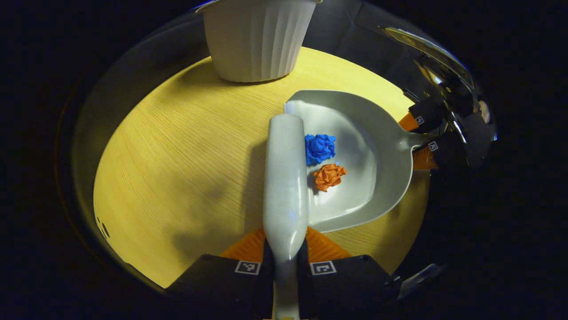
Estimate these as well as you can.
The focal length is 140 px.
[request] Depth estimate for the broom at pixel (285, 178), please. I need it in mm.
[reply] About 117 mm
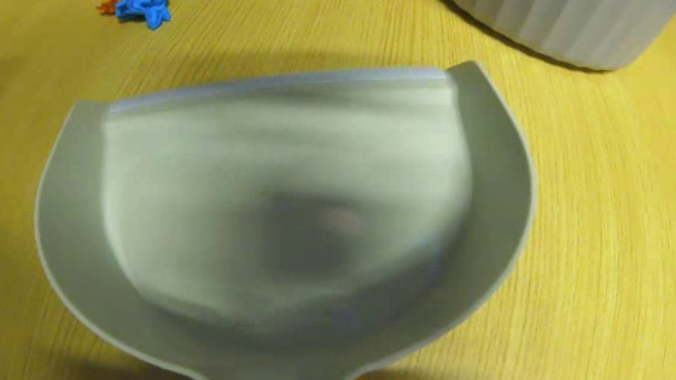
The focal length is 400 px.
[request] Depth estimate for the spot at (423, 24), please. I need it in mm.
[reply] About 225 mm
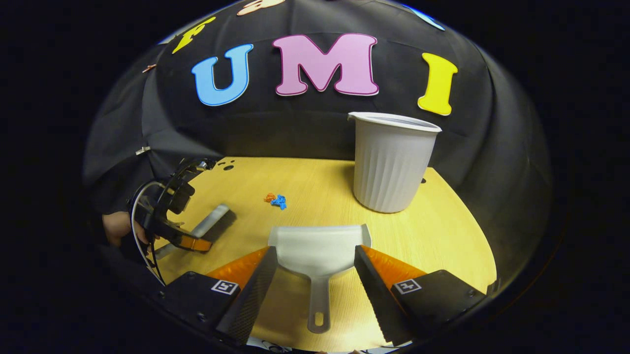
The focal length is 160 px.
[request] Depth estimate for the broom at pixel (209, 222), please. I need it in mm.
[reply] About 296 mm
